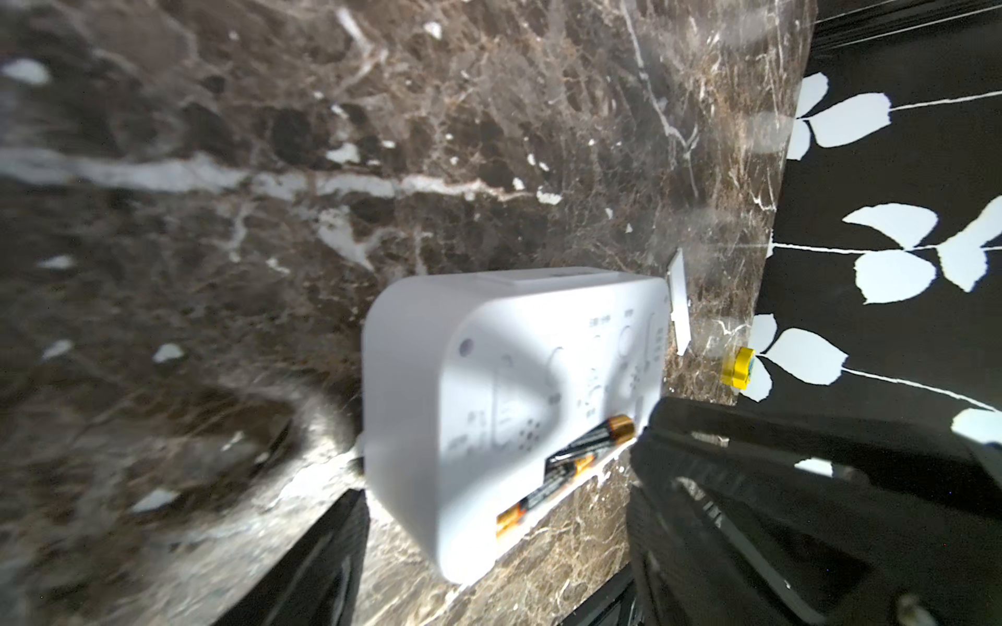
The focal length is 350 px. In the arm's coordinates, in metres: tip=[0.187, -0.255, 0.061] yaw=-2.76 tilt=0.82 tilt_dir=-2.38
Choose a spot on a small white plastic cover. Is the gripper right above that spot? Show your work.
Small white plastic cover: at (680, 303)
Where the gripper would land: (487, 499)
Gap right in the image ≈ 0.273 m
Gap up in the image ≈ 0.009 m
Image right, in the arm's axes = (cos(yaw), sin(yaw)) = (cos(-2.76), sin(-2.76)) = (-0.928, -0.372)
Image up, in the arm's axes = (-sin(yaw), cos(yaw)) = (0.372, -0.928)
Move = gap right · image right + gap up · image up = 0.273 · (-0.928, -0.372) + 0.009 · (0.372, -0.928) = (-0.250, -0.110) m
Target = tip + move = (0.187, -0.255) + (-0.250, -0.110) = (-0.063, -0.365) m
Length of the move = √((-0.250)² + (-0.110)²) = 0.273 m
Lined up (within 0.02 m)? 0.273 ≥ 0.02, so no
